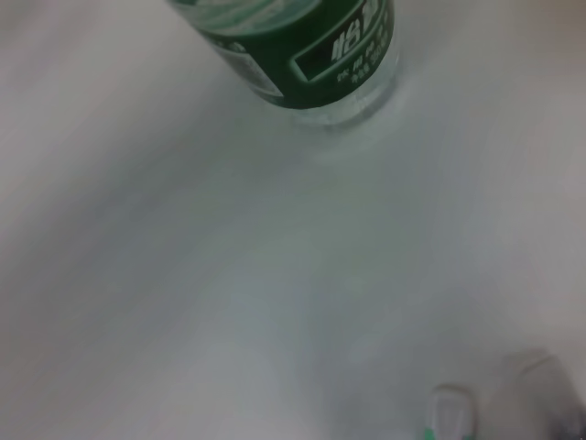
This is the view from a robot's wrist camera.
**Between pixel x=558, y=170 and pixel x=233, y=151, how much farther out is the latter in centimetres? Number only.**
3.8

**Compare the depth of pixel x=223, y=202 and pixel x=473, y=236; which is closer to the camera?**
pixel x=473, y=236

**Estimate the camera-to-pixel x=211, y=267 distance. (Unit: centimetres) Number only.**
22.4

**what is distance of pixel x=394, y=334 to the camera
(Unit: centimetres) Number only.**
19.9

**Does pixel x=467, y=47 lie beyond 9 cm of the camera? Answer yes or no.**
Yes

